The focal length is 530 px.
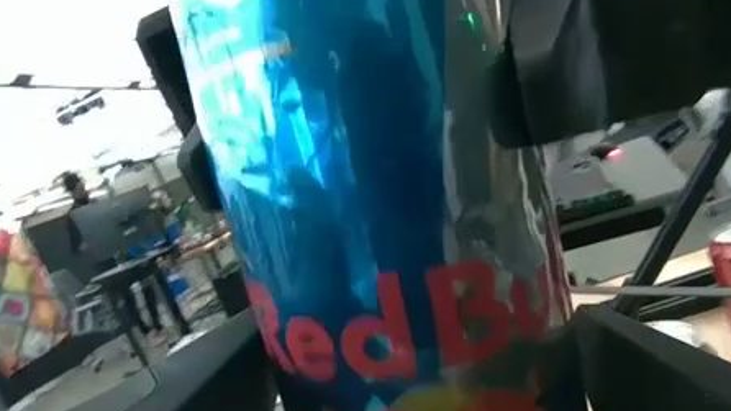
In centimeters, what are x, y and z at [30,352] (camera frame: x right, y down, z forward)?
(-305.4, 134.7, 482.5)

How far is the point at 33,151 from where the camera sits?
490.9 centimetres

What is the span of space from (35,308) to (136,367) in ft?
4.367

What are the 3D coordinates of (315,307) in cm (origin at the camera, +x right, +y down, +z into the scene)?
(-0.7, 1.5, 7.7)

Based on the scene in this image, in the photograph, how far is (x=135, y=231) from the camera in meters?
4.256

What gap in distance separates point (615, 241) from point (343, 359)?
98.9 cm

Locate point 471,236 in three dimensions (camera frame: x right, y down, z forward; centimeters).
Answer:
(1.5, 0.4, 7.4)

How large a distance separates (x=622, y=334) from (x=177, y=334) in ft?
15.868

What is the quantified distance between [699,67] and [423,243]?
8.1 cm

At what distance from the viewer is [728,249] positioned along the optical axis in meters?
0.502

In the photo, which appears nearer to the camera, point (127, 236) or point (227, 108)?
point (227, 108)

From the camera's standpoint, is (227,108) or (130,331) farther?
(130,331)

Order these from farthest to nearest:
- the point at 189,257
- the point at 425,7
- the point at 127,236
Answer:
the point at 189,257
the point at 127,236
the point at 425,7

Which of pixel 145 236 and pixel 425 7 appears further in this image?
pixel 145 236

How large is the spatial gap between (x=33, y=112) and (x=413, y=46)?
5719 mm

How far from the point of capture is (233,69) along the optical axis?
0.252ft

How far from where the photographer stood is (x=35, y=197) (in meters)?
4.867

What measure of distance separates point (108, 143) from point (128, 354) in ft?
6.494

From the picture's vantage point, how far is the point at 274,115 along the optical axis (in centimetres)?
7.6

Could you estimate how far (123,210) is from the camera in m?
4.221

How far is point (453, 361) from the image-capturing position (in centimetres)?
7.5

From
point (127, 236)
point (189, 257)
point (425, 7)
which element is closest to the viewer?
point (425, 7)

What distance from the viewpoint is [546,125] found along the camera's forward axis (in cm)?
6.8
